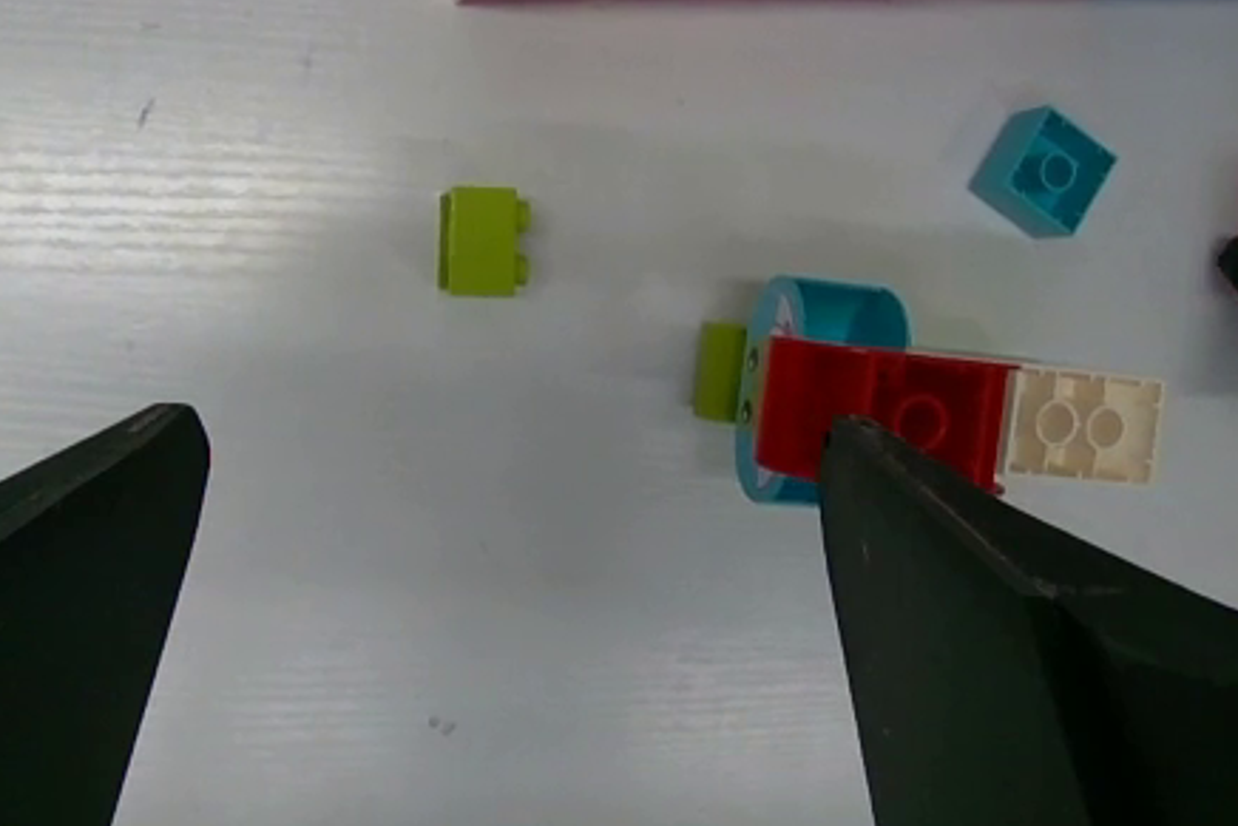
- Looking at this photo, what's the depth of the cyan cube located at column 1043, row 171? Answer in cm.
= 36.6
- 7.9cm of clearance, enough for the cyan cube located at column 1043, row 171? True or false?
= true
